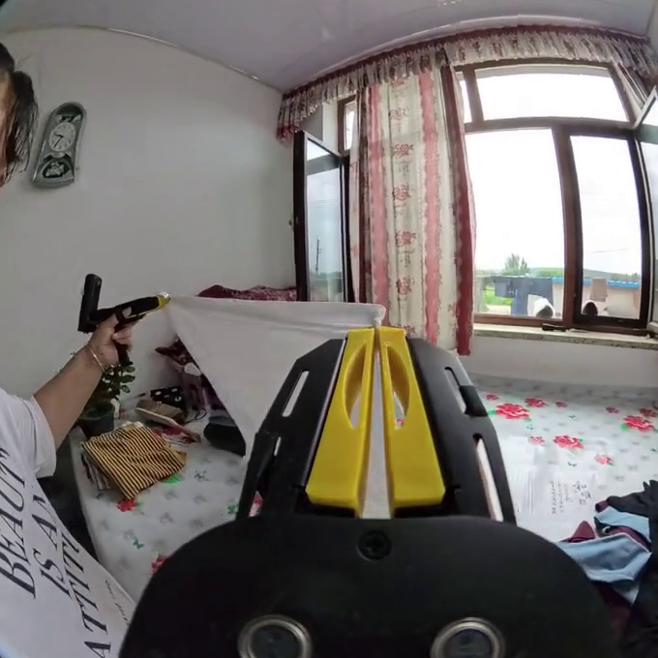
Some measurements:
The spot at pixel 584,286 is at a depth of 1.21m.
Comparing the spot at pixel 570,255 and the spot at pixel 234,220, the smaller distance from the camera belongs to the spot at pixel 570,255.
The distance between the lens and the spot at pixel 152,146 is 1.28m.
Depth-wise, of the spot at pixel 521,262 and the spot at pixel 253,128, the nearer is the spot at pixel 521,262.
